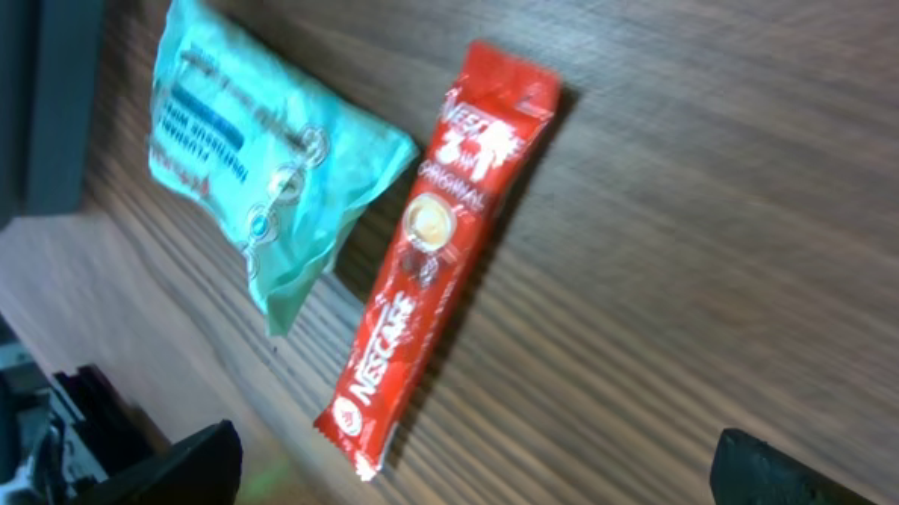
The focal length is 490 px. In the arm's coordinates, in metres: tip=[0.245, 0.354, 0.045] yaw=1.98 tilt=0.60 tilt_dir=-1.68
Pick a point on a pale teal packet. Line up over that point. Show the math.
Pale teal packet: at (267, 150)
Where the gripper would land: (577, 366)
Gap right in the image ≈ -0.100 m
Gap up in the image ≈ 0.064 m
Image right, in the arm's axes = (cos(yaw), sin(yaw)) = (cos(1.98), sin(1.98)) = (-0.398, 0.917)
Image up, in the arm's axes = (-sin(yaw), cos(yaw)) = (-0.917, -0.398)
Move = gap right × image right + gap up × image up = -0.100 × (-0.398, 0.917) + 0.064 × (-0.917, -0.398) = (-0.019, -0.117) m
New position = tip + move = (0.245, 0.354) + (-0.019, -0.117) = (0.226, 0.237) m
Length of the move = √((-0.019)² + (-0.117)²) = 0.119 m
Lined up already (within 0.02 m)? 0.119 ≥ 0.02, so no
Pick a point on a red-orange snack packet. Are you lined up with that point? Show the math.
Red-orange snack packet: at (503, 96)
Where the gripper would land: (577, 366)
Gap right in the image ≈ -0.022 m
Gap up in the image ≈ 0.077 m
Image right, in the arm's axes = (cos(yaw), sin(yaw)) = (cos(1.98), sin(1.98)) = (-0.398, 0.917)
Image up, in the arm's axes = (-sin(yaw), cos(yaw)) = (-0.917, -0.398)
Move = gap right × image right + gap up × image up = -0.022 × (-0.398, 0.917) + 0.077 × (-0.917, -0.398) = (-0.062, -0.051) m
New position = tip + move = (0.245, 0.354) + (-0.062, -0.051) = (0.183, 0.303) m
Length of the move = √((-0.062)² + (-0.051)²) = 0.080 m
Lined up (within 0.02 m)? 0.080 ≥ 0.02, so no
